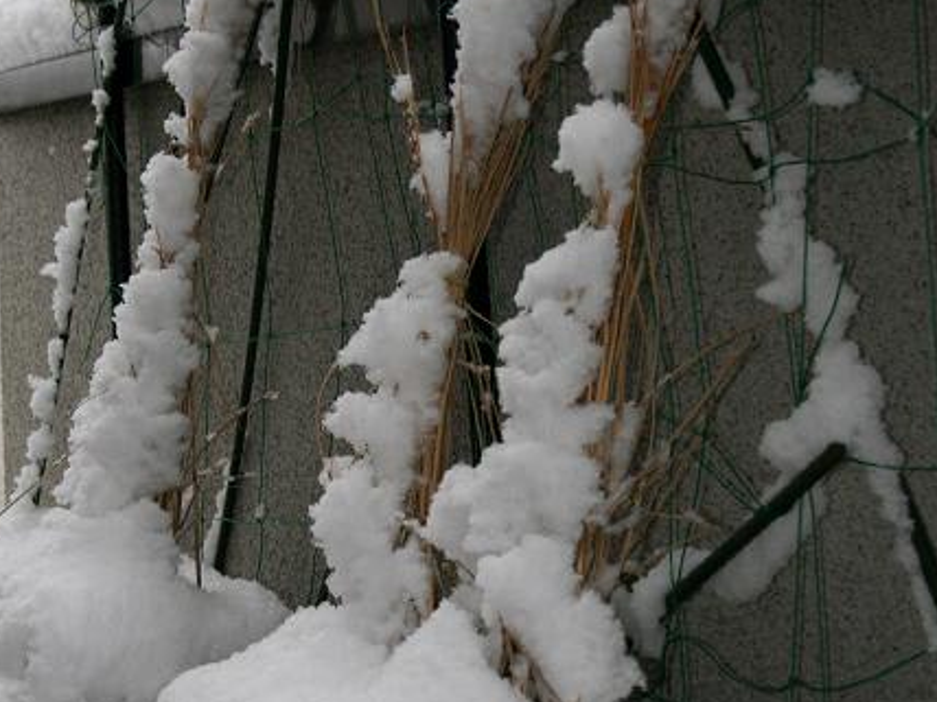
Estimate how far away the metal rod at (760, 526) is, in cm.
228.9
